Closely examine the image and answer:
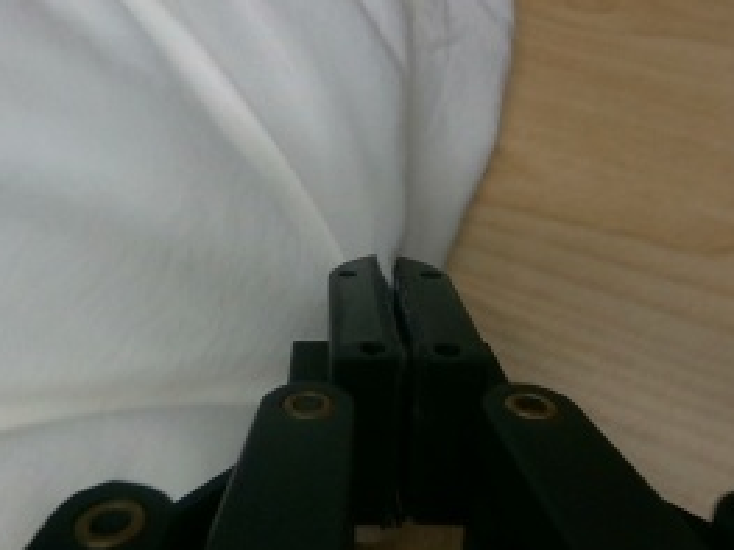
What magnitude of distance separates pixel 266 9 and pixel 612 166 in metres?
0.09

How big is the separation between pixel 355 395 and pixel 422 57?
9.3cm

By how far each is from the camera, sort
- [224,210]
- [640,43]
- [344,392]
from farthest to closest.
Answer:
[640,43] > [224,210] > [344,392]

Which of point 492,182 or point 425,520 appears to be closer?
point 425,520

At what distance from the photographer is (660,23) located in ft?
0.51

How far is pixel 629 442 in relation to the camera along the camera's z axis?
0.11 m

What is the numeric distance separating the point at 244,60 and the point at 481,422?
98 mm

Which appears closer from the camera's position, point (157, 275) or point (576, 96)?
point (157, 275)

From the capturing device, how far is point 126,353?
95 mm

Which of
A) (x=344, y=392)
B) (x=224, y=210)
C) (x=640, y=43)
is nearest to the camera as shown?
(x=344, y=392)

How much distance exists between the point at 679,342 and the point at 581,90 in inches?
2.46

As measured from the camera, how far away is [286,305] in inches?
3.95

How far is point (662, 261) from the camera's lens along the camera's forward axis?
0.13 meters

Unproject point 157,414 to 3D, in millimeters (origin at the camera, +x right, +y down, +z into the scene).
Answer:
(-32, 22, 91)

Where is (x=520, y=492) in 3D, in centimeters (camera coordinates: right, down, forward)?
(1.5, 2.2, 6.1)

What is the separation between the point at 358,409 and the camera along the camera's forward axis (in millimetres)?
75

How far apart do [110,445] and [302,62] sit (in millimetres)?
88

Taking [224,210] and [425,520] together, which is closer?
[425,520]

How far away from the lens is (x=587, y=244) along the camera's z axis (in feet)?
0.42

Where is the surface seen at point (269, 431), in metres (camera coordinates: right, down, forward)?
(-0.011, 0.017, 0.065)

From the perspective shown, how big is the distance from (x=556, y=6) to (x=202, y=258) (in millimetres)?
114

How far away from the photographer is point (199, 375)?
0.10m

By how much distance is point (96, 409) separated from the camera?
91 millimetres
